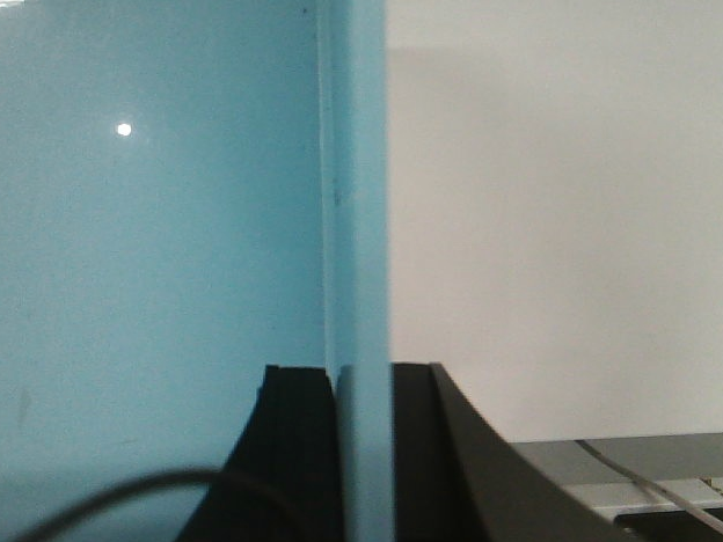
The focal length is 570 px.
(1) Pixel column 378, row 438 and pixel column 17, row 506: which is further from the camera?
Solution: pixel column 17, row 506
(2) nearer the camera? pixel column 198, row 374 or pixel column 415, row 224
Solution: pixel column 198, row 374
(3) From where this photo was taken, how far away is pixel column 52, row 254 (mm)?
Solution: 175
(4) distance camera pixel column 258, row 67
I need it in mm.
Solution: 185
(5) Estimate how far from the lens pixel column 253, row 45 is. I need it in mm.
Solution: 183
